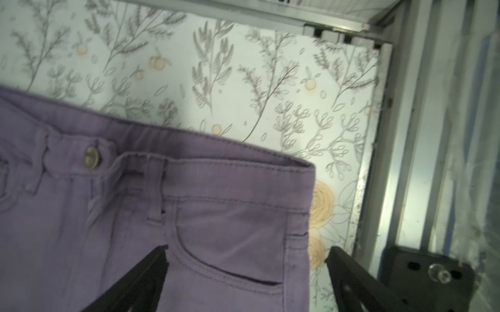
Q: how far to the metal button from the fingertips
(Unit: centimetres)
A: 14.8
